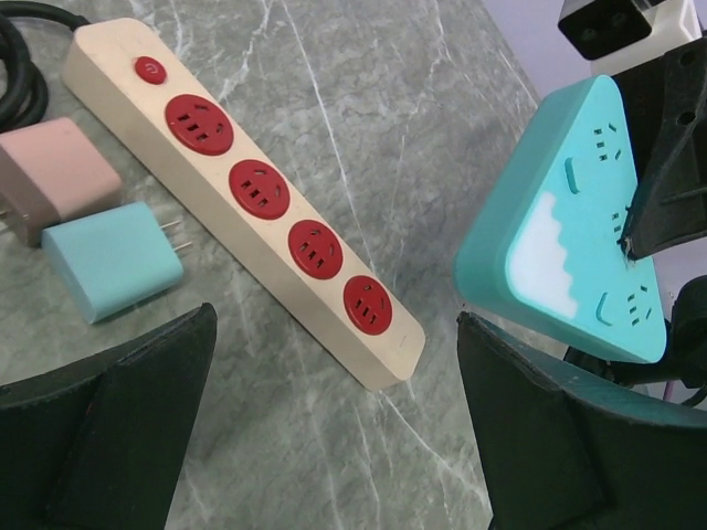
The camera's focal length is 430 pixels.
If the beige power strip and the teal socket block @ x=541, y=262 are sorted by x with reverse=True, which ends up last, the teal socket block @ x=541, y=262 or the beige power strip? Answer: the beige power strip
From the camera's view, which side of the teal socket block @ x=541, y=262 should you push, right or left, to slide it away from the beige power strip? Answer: left
